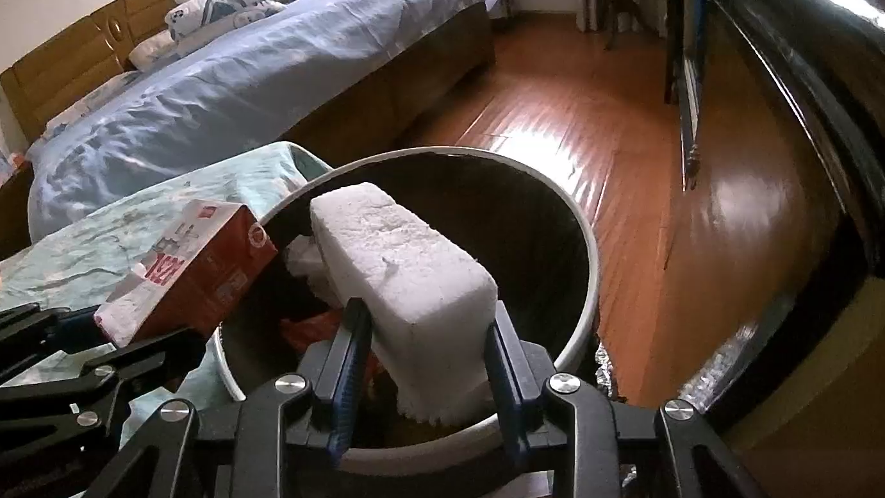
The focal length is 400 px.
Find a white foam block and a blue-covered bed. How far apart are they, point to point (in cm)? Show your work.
White foam block: at (400, 256), depth ≈ 10.9 cm
Blue-covered bed: at (259, 70), depth ≈ 78.8 cm
Difference in the image plane ≈ 47.5 cm
Depth difference = 78.8 - 10.9 = 67.9 cm
Distance = sqrt(difference in the image plane^2 + depth difference^2) = sqrt(47.5^2 + 67.9^2) = 82.9 cm
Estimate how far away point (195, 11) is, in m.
1.474
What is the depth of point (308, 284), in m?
0.260
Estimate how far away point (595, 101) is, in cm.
133.4
